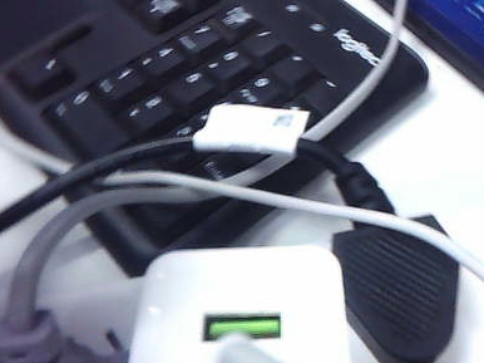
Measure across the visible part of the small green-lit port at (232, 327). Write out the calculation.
True size: about 1.1 cm
Edges: (205, 327), (280, 327)
Size in the image = 280 - 205 = 75 px
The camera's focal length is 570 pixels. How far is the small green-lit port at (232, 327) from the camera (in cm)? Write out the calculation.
Distance = focal length * true size / size in the image = 570 * 1.1 / 75 = 8.4 cm
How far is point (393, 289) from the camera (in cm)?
15.1
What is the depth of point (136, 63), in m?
0.232
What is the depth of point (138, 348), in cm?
8.2
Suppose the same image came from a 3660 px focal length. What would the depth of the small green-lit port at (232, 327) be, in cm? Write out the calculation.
Distance = focal length * true size / size in the image = 3660 * 1.1 / 75 = 53.7 cm
